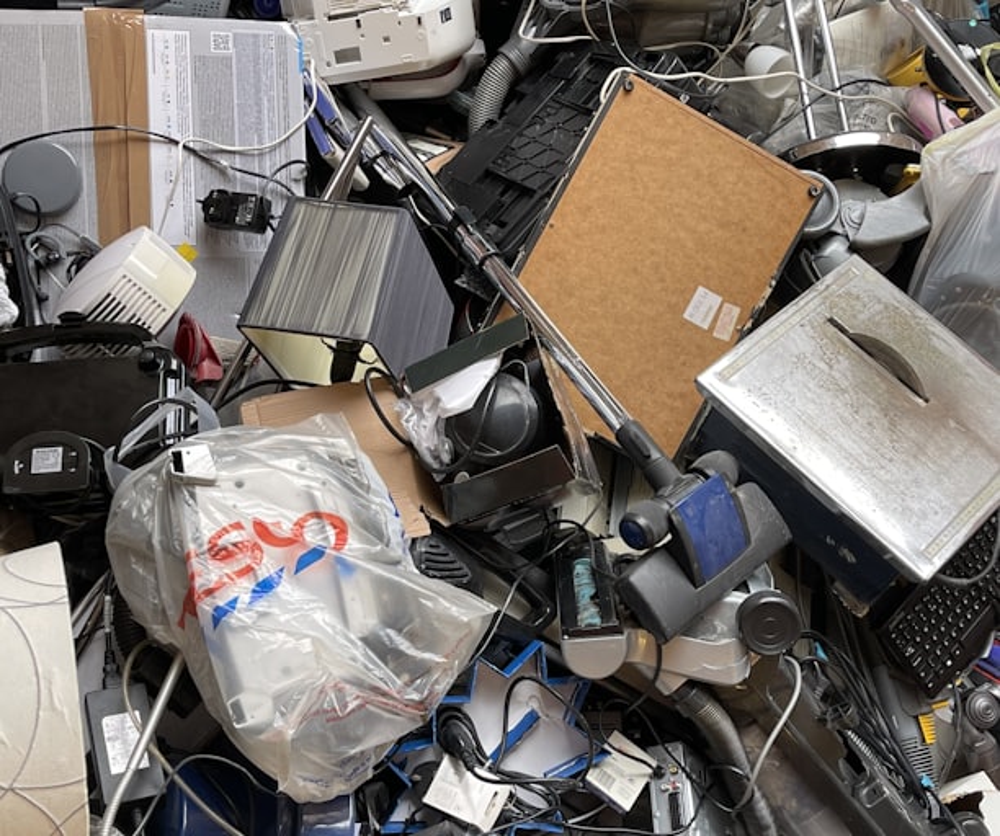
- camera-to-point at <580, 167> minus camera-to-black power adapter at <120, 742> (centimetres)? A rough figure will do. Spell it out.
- forty-eight centimetres
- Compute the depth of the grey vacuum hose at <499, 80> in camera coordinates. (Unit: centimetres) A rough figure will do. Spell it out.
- two hundred ninety-five centimetres
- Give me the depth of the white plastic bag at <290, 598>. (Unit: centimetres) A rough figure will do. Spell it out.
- two hundred eleven centimetres
